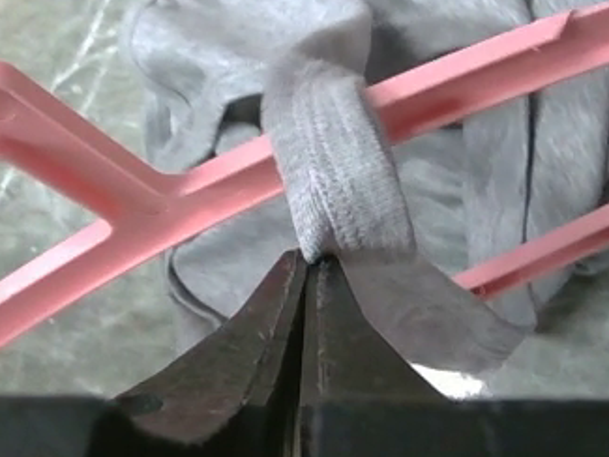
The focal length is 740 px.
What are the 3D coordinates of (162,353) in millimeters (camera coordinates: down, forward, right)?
(67, 407, -77)

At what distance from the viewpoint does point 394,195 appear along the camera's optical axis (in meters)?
0.139

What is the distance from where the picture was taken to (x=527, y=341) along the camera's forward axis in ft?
1.054

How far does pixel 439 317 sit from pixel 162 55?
214mm

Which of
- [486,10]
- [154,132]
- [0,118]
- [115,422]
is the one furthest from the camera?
[154,132]

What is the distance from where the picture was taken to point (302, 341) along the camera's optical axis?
0.328 ft

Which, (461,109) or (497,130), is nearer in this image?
(461,109)

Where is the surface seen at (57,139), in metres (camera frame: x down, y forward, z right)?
(-0.017, 0.143, -0.048)

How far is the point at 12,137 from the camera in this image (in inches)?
5.54

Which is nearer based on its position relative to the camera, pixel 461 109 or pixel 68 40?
pixel 461 109

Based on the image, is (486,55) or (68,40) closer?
(486,55)

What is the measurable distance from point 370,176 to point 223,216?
0.046 m

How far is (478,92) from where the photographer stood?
15.7cm

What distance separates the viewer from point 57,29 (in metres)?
0.444

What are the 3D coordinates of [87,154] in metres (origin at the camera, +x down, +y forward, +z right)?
(-0.015, 0.148, -0.043)

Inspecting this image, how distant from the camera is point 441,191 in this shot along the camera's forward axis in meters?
0.318

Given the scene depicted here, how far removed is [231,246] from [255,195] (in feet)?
0.612

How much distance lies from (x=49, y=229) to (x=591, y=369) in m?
0.309

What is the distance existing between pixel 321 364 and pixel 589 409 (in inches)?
2.20

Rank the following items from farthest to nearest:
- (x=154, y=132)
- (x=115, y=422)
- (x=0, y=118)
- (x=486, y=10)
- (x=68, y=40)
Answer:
(x=68, y=40) → (x=154, y=132) → (x=486, y=10) → (x=0, y=118) → (x=115, y=422)

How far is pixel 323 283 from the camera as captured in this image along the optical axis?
0.397 ft

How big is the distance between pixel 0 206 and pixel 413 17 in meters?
0.295

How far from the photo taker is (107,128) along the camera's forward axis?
425mm
